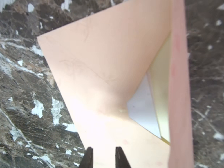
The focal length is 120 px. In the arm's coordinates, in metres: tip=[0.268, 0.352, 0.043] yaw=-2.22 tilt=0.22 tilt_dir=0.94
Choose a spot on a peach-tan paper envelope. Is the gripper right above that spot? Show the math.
Peach-tan paper envelope: pixel (100, 70)
Going straight down, the gripper lands at: (108, 114)
Gap right in the picture ≈ -0.008 m
Gap up in the picture ≈ 0.043 m
Picture right, in the arm's axes = (cos(yaw), sin(yaw)) = (cos(-2.22), sin(-2.22)) = (-0.605, -0.797)
Picture up, in the arm's axes = (-sin(yaw), cos(yaw)) = (0.797, -0.605)
Move = gap right × picture right + gap up × picture up = -0.008 × (-0.605, -0.797) + 0.043 × (0.797, -0.605) = (0.039, -0.020) m
Goal = tip + move = (0.268, 0.352) + (0.039, -0.020) = (0.307, 0.332) m
Length of the move = √(0.039² + (-0.020)²) = 0.044 m
Lined up (within 0.02 m)? 0.044 ≥ 0.02, so no
